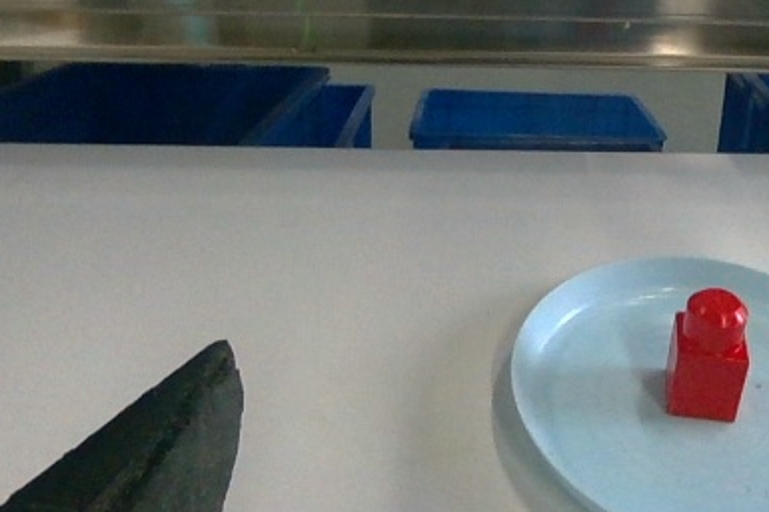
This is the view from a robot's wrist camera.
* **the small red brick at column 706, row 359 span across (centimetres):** 3.3
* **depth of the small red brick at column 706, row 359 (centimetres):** 34.5
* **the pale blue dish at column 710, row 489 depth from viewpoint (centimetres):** 33.1
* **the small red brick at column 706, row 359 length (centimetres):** 6.0
